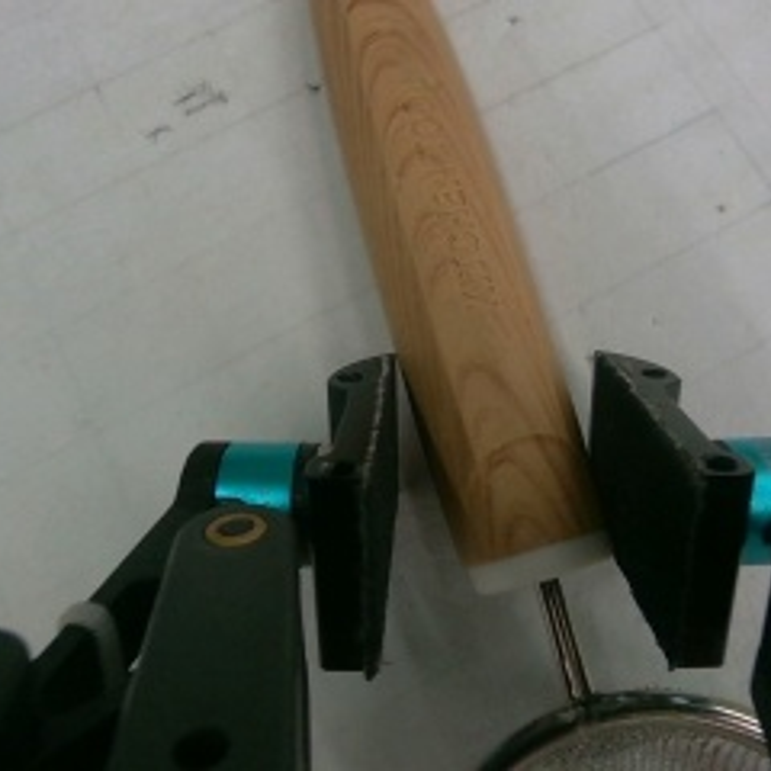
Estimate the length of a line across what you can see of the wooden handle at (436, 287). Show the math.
True size: about 2.2 cm
Edges: (383, 303), (524, 261)
Size in pixels = sqrt((524 - 383)^2 + (303 - 261)^2) = 147 px
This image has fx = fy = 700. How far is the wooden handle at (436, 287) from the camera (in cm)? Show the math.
Depth = focal length * true size / size in pixels = 700 * 2.2 / 147 = 10.5 cm
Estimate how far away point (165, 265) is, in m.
0.120
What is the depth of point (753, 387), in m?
0.113
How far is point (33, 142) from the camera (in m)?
0.125
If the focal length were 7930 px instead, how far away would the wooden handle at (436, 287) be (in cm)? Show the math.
Depth = focal length * true size / size in pixels = 7930 * 2.2 / 147 = 118.7 cm
